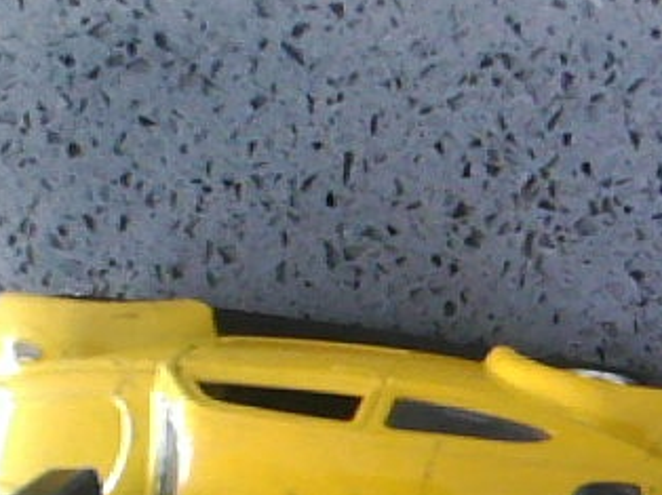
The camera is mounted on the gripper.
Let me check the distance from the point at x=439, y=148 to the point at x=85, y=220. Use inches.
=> approx 2.1 inches
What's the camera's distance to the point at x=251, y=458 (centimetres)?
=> Looks like 11.1 centimetres.
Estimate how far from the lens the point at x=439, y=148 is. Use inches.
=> 5.7 inches from the camera.
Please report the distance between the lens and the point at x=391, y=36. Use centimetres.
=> About 14.6 centimetres.
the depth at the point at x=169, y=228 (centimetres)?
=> That's 15.5 centimetres.
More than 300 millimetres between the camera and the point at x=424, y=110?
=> No.
